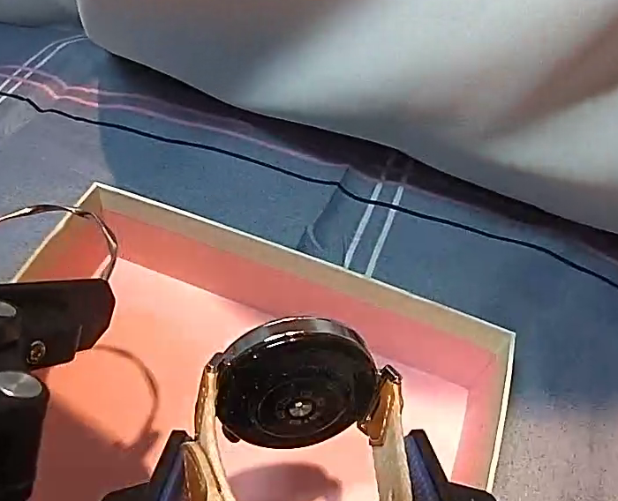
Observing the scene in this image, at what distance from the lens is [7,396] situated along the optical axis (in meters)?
0.062

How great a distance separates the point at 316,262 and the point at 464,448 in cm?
10.2

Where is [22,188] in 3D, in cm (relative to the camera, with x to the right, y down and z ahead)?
(-17.7, -4.2, 30.2)

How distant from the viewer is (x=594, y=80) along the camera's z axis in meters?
0.190

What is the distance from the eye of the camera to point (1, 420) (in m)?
0.060

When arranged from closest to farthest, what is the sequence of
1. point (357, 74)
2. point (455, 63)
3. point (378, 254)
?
1. point (455, 63)
2. point (357, 74)
3. point (378, 254)

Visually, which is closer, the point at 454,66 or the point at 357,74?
the point at 454,66

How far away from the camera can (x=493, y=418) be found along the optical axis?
7.53 inches

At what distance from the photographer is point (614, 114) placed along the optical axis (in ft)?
0.656

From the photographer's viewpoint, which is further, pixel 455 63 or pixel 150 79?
pixel 150 79

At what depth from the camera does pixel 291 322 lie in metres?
0.120

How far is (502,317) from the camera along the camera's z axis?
0.274 m

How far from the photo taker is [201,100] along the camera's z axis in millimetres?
370

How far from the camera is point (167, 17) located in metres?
0.245

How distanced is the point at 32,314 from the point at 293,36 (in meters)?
0.184

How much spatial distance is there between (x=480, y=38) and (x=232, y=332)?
168mm

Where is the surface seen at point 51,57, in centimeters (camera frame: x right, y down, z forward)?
(-21.6, -16.9, 40.6)

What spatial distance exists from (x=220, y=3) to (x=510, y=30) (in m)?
0.124

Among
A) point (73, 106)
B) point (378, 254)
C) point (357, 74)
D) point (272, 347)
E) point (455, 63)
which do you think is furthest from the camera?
point (73, 106)

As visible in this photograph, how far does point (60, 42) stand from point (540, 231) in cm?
41.5

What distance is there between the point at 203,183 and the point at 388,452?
23.2cm

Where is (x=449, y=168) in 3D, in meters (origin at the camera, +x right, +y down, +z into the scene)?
(0.080, -0.047, 0.299)

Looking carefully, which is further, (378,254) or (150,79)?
(150,79)
